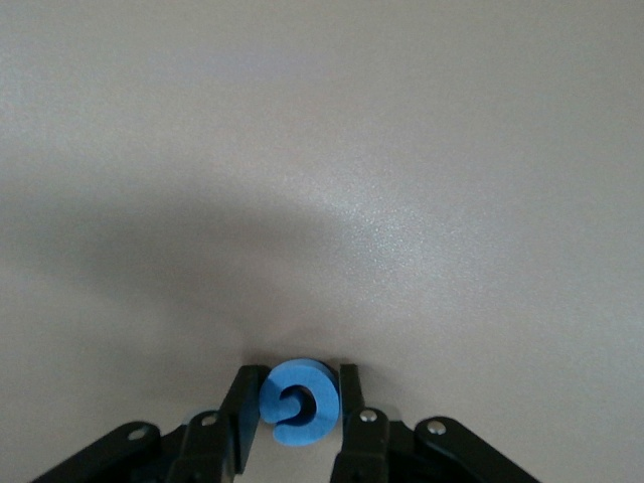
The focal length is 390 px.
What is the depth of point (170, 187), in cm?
15.0
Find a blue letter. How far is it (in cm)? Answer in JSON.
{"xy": [298, 399], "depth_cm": 14.8}
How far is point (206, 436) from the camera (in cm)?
10.8
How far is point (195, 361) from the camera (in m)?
0.152
